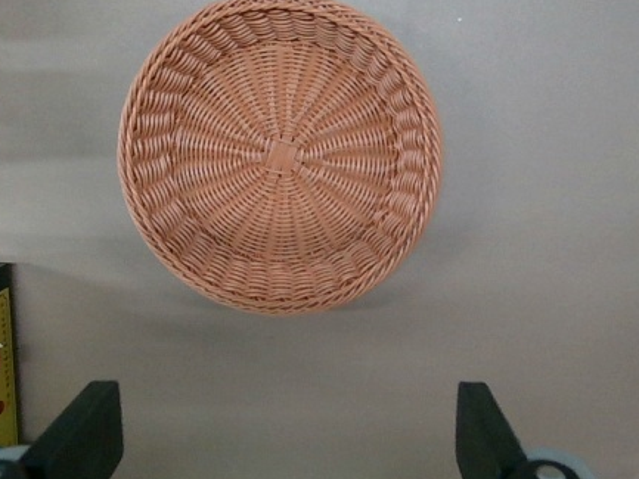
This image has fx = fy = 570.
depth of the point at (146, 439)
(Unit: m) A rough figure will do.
0.64 metres
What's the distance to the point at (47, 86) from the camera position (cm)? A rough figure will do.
56 centimetres
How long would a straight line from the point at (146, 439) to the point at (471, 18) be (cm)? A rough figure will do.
56 centimetres
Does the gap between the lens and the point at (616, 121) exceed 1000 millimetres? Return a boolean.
false
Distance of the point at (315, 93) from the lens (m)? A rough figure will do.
0.54 metres
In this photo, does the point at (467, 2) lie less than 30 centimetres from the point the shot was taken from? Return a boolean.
false
